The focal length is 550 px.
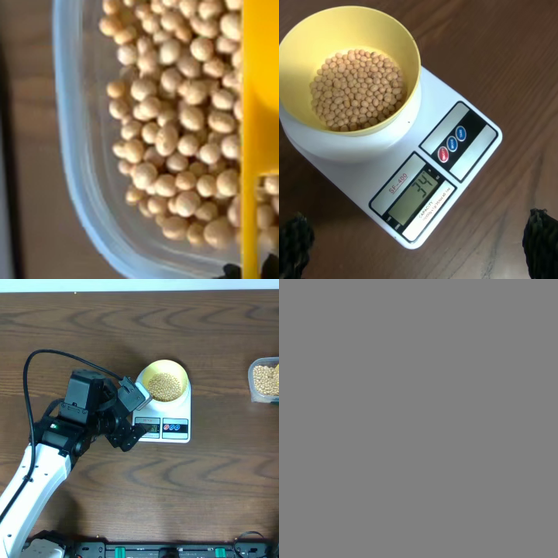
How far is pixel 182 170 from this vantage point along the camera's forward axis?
163 millimetres

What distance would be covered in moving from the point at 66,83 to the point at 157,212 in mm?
48

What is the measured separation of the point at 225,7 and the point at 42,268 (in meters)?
0.220

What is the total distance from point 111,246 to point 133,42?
0.206ft

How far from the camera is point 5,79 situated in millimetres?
334

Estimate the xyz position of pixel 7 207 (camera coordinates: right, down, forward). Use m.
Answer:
(-0.076, 0.040, 0.344)

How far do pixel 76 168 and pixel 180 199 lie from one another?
3.4cm

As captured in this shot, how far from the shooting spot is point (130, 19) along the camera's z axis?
17.2 cm

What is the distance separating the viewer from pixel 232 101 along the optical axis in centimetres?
15.4

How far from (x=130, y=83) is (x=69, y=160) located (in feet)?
0.099

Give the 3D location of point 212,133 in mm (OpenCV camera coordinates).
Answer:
(22, -2, 159)

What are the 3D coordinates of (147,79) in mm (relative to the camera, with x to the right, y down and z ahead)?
(3, -19, 171)

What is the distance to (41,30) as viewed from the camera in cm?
30.6

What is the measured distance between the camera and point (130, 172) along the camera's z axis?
0.567 ft

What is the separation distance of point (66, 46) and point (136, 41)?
0.021 metres

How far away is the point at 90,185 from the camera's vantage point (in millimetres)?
172

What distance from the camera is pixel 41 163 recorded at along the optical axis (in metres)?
0.318

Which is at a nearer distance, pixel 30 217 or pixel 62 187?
pixel 62 187

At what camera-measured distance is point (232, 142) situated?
0.154 m
